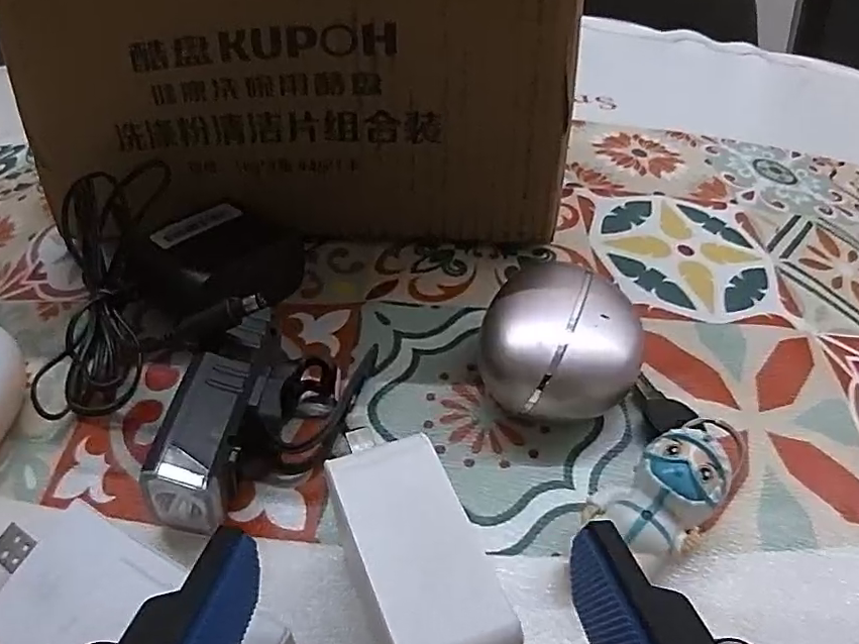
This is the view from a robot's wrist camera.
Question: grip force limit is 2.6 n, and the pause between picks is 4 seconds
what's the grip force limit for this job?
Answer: 2.6 n

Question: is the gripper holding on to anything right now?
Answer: no, it doesn't look like it's holding anything.

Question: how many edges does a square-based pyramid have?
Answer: eight edges

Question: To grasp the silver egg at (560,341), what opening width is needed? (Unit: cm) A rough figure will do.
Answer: Something like 5 centimeters.

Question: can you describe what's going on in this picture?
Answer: a bunch of small items are spread out on a table with a colorful tile-patterned cover, including a black power adapter with a bundled cord, a shiny rounded object, a little figurine and some white blocky items. a big brown cardboard box with chinese writing stands behind them. two blue and black gripper fingers poke in at the bottom.

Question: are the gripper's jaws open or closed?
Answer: they're open

